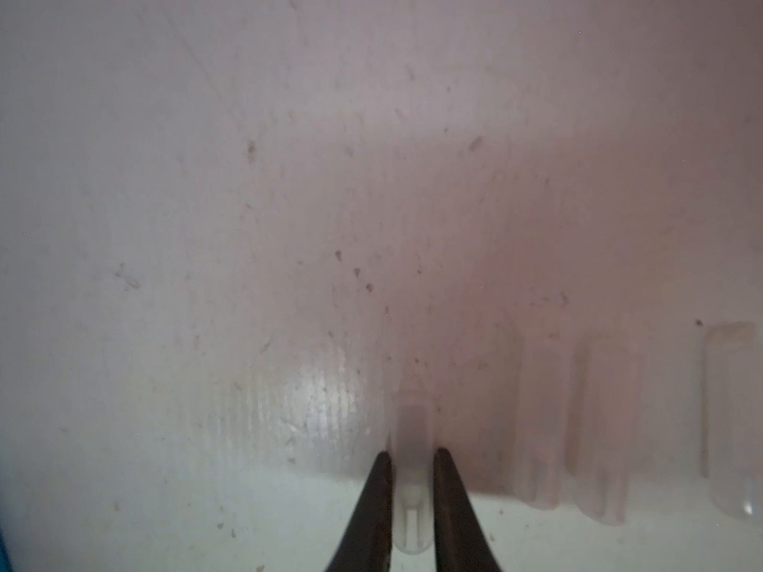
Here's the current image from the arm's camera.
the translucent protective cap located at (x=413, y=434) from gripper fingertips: 10 mm.
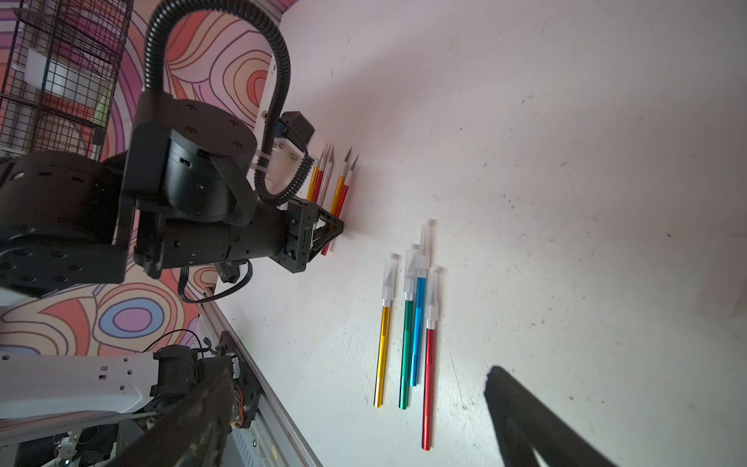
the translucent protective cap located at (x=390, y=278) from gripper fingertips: 194 mm.
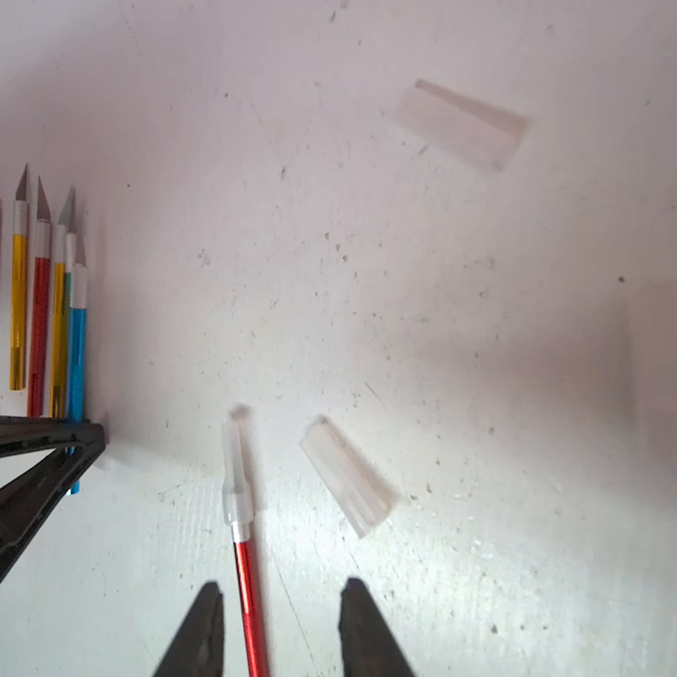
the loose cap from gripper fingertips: 80 mm.
